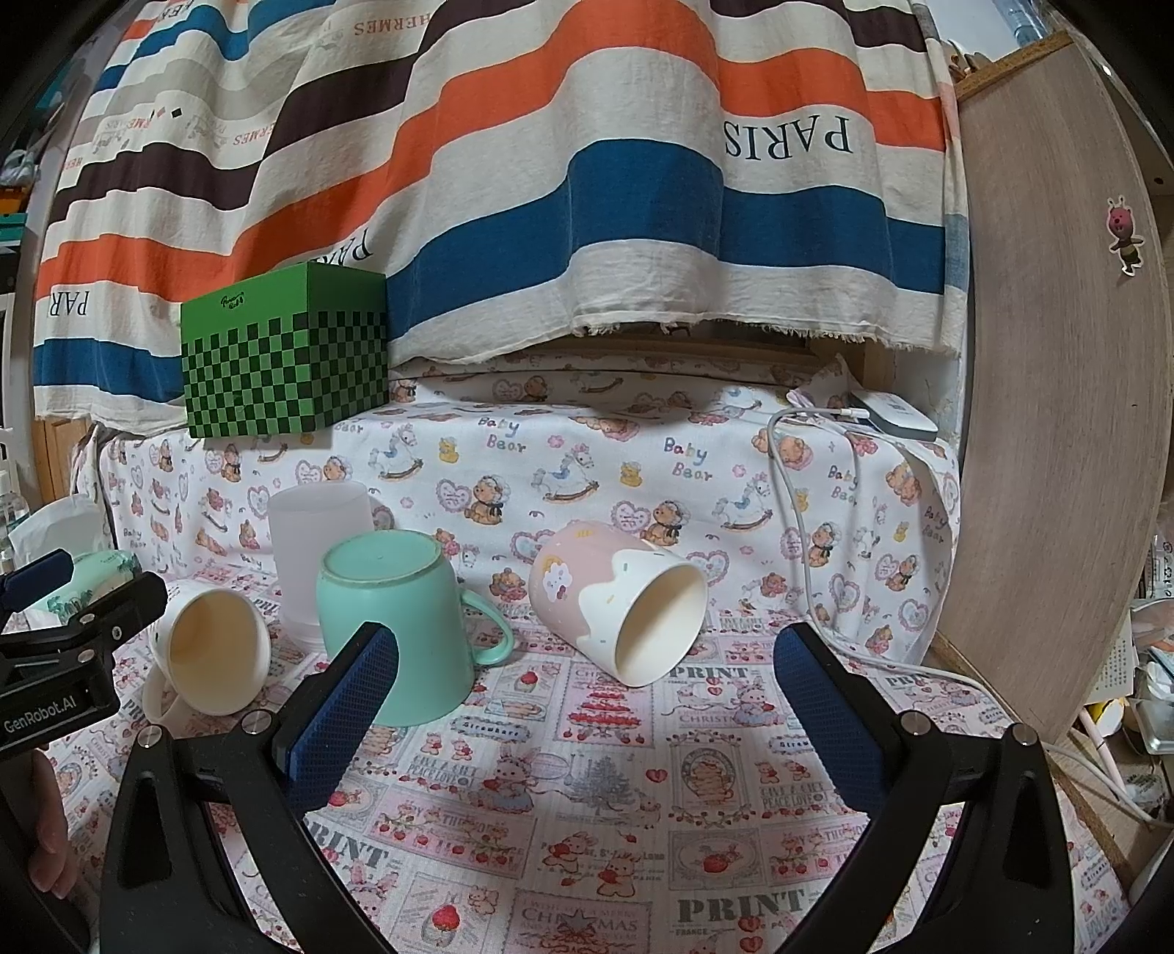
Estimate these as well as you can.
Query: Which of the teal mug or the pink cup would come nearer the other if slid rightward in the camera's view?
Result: the teal mug
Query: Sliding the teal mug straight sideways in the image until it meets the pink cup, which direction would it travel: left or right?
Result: right
